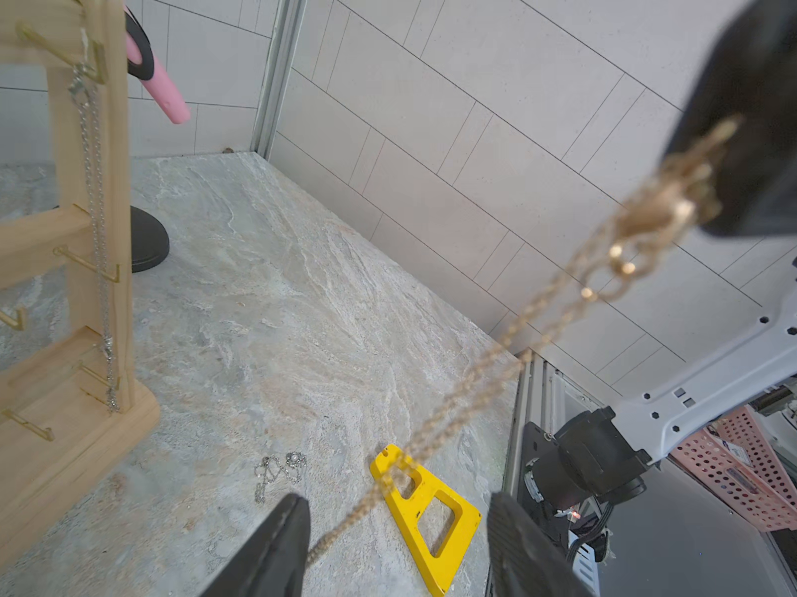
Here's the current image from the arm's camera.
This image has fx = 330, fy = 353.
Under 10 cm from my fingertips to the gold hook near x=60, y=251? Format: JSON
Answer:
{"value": false}
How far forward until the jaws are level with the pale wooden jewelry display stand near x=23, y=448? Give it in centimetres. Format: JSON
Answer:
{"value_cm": 10.3}
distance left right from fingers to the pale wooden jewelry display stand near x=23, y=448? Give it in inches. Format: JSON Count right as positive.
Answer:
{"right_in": -10.2}
